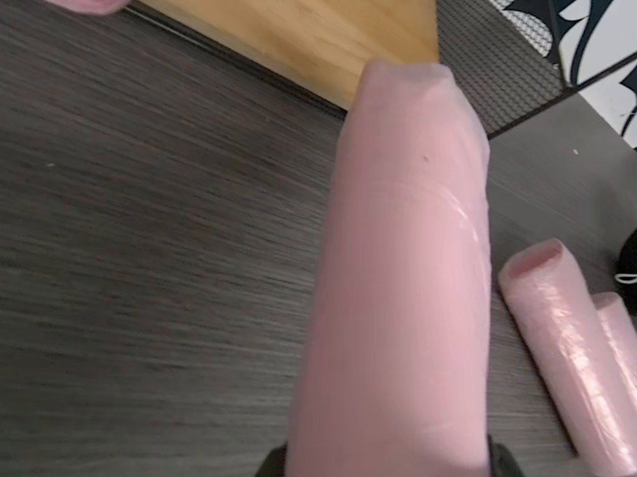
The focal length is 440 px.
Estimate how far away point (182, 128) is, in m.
0.179
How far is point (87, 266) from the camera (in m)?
0.142
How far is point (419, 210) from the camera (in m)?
0.093
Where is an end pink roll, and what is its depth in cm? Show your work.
Position in the image: (540, 277)
Edge pixels: (542, 378), (610, 348)
Span in pixels = √((610 − 542)² + (378 − 348)²) = 74 px
Real span ≈ 4.5 cm
Distance from the camera = focal length × real span / span in pixels = 440 × 4.5 / 74 = 26.8 cm
